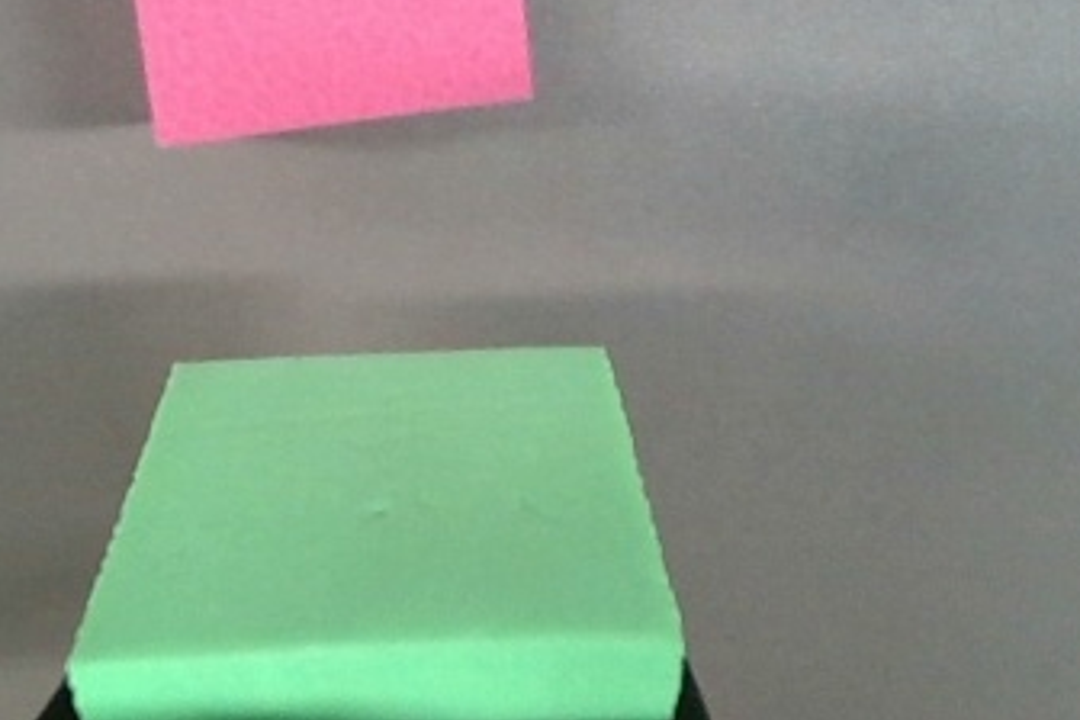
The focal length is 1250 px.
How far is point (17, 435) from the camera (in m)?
0.25
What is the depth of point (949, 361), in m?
0.29
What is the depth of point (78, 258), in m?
0.25
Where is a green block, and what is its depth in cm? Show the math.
Location: (377, 663)
Edges: (69, 676), (679, 676)
Apparent size = 679 - 69 = 610 px
Actual size ≈ 5.9 cm
Depth = focal length × actual size / apparent size = 1250 × 5.9 / 610 = 12.1 cm
